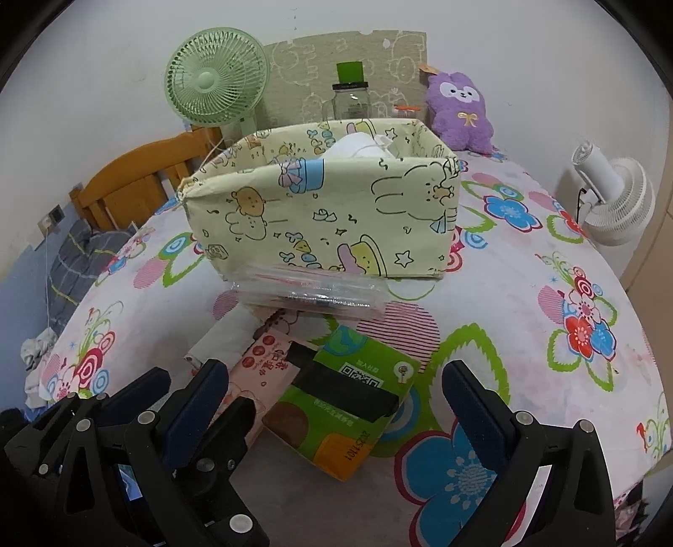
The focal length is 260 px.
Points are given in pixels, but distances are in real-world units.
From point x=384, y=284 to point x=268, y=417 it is 4.5 inches.
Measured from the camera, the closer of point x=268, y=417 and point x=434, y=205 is point x=268, y=417.
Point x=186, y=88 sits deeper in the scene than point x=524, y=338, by 6.7 inches.
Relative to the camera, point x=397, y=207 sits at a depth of 6.1 inches.
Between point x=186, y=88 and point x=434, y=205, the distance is 19.8 inches.
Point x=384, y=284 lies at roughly 7.0 inches from the camera.
